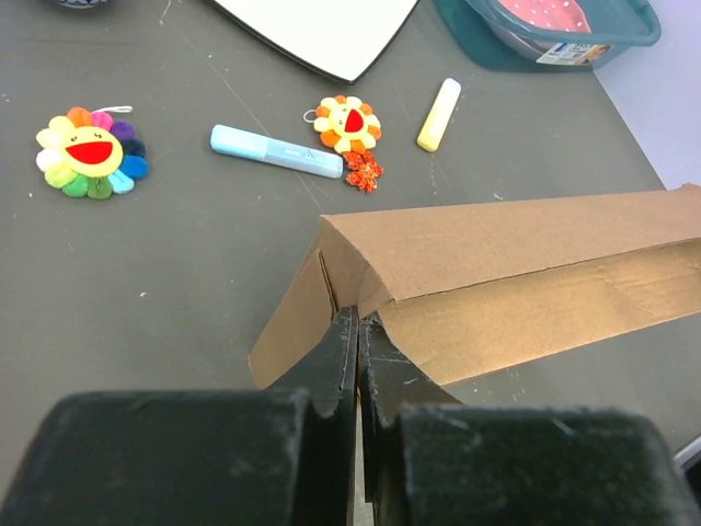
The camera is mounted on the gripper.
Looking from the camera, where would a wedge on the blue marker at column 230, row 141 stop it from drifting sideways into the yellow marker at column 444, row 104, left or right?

right

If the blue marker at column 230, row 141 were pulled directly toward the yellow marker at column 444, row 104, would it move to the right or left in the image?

right

